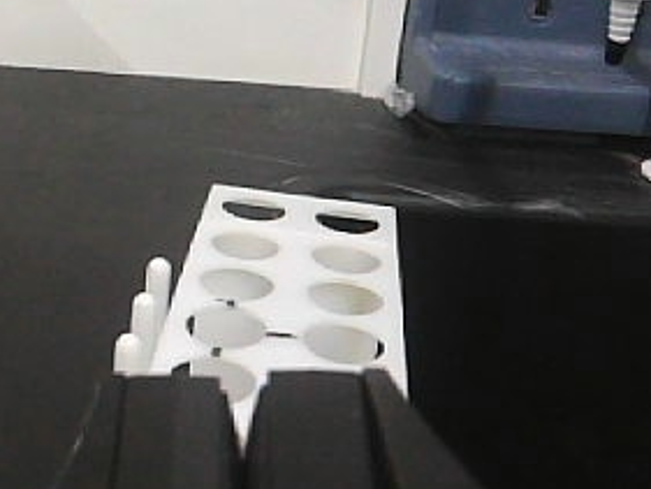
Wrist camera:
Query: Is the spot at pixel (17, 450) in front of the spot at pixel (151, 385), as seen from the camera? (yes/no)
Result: No.
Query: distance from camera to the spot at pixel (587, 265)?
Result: Around 0.713 metres.
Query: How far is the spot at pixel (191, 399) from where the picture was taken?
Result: Around 0.108 metres.
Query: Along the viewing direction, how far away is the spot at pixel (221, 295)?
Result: Around 0.347 metres.
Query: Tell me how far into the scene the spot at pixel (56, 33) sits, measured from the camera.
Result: Around 0.831 metres.
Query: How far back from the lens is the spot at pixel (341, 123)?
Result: Around 0.800 metres.
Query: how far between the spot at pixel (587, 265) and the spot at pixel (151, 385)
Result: Around 0.627 metres.
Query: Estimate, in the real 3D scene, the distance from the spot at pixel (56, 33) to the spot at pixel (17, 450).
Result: Around 0.476 metres.
